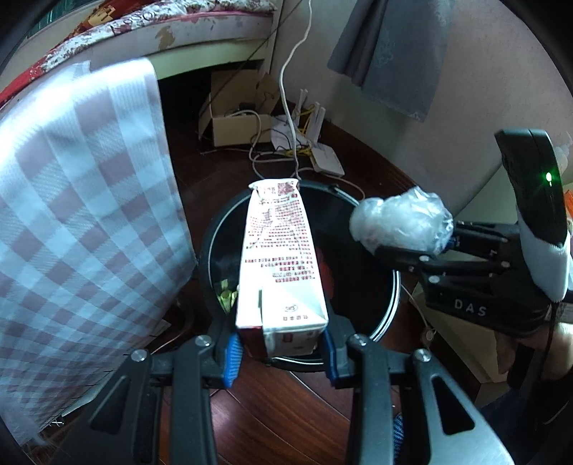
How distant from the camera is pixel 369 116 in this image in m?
0.62

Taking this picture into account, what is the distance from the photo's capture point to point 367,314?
25.5cm

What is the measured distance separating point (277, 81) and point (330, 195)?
780 millimetres

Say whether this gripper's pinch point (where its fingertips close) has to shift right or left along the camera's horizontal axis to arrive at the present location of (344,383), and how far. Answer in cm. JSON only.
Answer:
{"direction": "right", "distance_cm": 2.3}

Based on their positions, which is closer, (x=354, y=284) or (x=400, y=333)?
(x=354, y=284)

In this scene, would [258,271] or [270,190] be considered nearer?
[258,271]

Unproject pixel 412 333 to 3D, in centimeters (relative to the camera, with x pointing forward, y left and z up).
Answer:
(44.4, -33.2, -22.4)

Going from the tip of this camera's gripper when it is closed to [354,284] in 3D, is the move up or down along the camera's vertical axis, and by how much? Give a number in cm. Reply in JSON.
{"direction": "down", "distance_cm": 2.7}

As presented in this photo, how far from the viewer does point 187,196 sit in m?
0.56

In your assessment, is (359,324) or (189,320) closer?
(359,324)

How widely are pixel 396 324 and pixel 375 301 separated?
28.2cm

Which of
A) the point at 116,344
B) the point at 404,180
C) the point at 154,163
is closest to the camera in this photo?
the point at 154,163

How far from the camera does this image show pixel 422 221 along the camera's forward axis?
131mm

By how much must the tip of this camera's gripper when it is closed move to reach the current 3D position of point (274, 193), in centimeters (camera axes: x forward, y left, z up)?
(1.1, 0.3, 6.8)

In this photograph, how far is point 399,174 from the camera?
0.66 m

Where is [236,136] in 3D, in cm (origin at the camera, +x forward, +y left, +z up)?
(64.5, 14.0, 35.2)

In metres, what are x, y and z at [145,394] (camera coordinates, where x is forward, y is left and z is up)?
(0.048, 0.043, -0.048)

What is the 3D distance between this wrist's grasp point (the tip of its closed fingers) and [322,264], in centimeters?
24.3

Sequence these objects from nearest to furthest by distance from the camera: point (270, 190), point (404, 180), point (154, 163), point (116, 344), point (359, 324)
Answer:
point (154, 163) → point (270, 190) → point (116, 344) → point (359, 324) → point (404, 180)

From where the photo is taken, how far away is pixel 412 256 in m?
0.14

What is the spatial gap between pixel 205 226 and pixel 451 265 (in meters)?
0.51

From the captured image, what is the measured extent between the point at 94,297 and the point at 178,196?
9.1 centimetres

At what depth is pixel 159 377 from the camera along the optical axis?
0.06 metres

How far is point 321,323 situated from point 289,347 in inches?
0.87

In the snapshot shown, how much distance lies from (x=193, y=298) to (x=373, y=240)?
363mm

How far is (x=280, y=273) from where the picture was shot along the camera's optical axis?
0.318ft

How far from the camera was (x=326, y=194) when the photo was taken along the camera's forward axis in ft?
0.97
